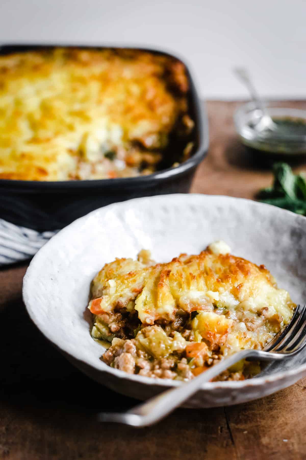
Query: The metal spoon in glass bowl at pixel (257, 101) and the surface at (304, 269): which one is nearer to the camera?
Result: the surface at (304, 269)
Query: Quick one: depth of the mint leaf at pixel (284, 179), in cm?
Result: It's about 62.6 cm away.
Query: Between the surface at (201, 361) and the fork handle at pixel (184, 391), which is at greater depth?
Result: Farther: the surface at (201, 361)
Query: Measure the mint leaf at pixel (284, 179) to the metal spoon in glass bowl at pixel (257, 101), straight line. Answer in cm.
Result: 18.2 cm
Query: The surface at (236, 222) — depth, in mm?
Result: 509 mm from the camera.
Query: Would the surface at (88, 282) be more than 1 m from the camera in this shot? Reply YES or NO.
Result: NO
